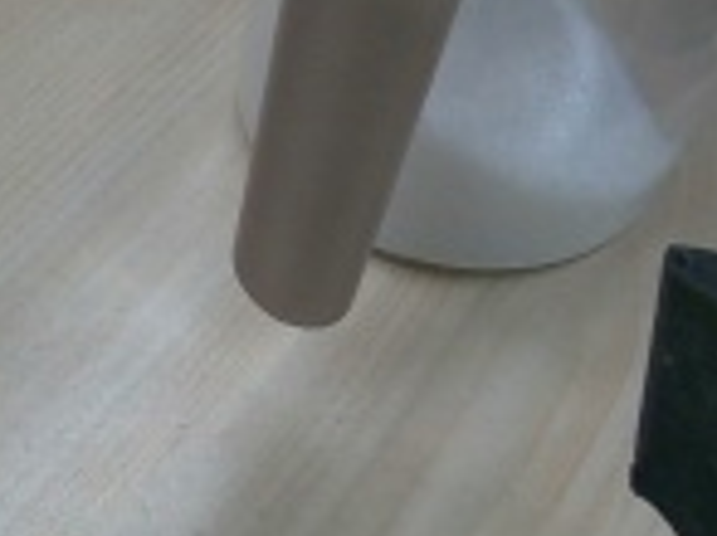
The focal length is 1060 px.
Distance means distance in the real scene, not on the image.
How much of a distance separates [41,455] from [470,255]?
77 mm

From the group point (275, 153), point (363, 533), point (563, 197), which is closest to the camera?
point (275, 153)

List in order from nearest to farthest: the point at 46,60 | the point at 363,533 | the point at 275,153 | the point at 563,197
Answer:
the point at 275,153 < the point at 363,533 < the point at 563,197 < the point at 46,60

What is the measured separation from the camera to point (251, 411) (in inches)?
6.45

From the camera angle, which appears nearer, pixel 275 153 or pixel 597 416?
pixel 275 153

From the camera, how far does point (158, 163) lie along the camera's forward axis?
0.19m

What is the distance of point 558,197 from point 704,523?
0.280ft

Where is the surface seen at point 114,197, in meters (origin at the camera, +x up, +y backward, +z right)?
(0.012, -0.182, -0.043)

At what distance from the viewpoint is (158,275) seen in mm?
175

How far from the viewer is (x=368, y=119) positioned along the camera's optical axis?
0.385 feet

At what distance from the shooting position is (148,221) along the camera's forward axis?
18.1 centimetres

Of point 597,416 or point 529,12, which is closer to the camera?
point 529,12

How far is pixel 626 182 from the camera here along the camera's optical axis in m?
0.18

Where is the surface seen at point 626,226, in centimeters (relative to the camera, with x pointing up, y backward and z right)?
(0.8, -19.9, 4.6)

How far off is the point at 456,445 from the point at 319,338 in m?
0.03

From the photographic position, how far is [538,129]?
6.35 inches

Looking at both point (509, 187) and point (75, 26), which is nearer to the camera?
point (509, 187)

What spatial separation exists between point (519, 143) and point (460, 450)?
4.7 centimetres

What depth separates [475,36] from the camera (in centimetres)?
14.5

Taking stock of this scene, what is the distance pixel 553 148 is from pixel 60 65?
95 millimetres

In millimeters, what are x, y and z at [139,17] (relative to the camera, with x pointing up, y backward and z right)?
(51, -211, -45)

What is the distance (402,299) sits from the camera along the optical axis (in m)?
0.18

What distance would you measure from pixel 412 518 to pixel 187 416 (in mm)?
36
